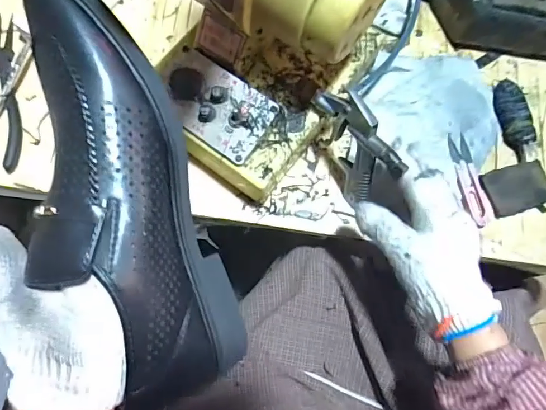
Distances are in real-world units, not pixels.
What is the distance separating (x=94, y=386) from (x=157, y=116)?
16.1cm

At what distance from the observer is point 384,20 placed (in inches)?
20.62

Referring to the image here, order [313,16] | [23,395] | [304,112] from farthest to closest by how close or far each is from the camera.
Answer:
[304,112]
[313,16]
[23,395]

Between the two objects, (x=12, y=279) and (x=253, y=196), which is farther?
(x=253, y=196)

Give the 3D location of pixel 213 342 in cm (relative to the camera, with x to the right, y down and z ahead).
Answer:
(-4.0, 8.9, 28.4)

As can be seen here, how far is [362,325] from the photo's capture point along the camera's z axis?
0.446 m

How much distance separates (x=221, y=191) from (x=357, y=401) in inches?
10.03

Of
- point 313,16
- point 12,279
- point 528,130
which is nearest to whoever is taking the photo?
point 12,279

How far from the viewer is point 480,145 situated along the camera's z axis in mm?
487

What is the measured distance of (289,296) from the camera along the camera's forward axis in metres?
0.457

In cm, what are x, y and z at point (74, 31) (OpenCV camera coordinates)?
(-11.8, -10.3, 25.1)

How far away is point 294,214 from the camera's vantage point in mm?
455

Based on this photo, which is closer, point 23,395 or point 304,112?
point 23,395

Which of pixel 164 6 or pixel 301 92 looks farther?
pixel 164 6

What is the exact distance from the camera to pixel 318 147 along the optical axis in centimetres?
47.7

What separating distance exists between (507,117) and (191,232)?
390 millimetres

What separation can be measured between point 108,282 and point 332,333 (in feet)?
0.932

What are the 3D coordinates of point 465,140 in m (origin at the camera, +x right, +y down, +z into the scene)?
(0.209, -0.072, 0.484)

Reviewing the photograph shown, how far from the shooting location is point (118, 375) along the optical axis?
25.1 centimetres

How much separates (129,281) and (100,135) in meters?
0.086

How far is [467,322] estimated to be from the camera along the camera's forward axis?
0.326 metres

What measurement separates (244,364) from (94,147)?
10.59 inches

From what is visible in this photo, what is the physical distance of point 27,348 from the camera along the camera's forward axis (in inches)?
9.50
